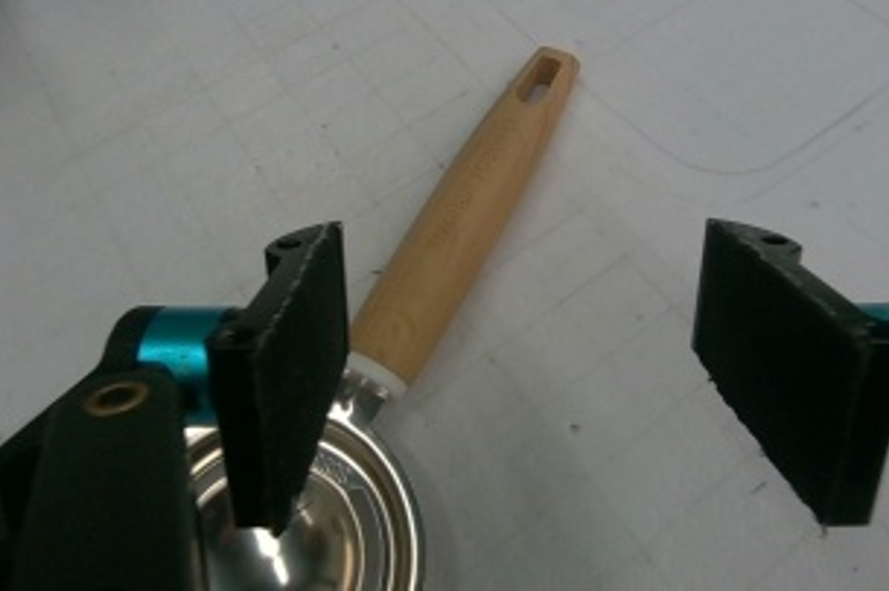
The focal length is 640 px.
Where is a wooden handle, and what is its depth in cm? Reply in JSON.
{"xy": [441, 251], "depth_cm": 16.5}
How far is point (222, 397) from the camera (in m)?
0.069
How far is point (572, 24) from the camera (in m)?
0.223
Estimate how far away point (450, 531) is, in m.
0.146
